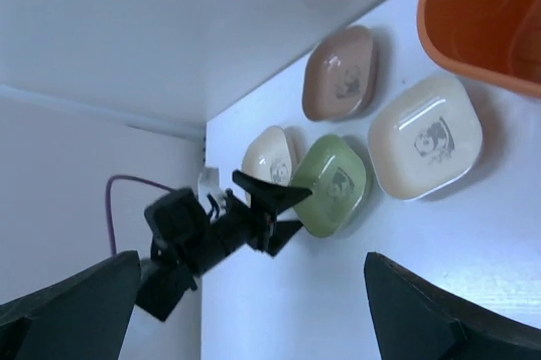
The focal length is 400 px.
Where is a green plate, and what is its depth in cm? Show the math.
Location: (331, 169)
Opposite edges: (298, 215), (357, 156)
Span in the image = √((357 − 298)² + (215 − 156)²) = 83 px
Real span ≈ 13.8 cm
Depth = focal length × real span ÷ span in the image = 400 × 13.8 ÷ 83 = 66.5 cm
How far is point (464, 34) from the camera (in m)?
0.376
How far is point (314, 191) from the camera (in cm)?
67.1
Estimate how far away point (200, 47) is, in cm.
71.9
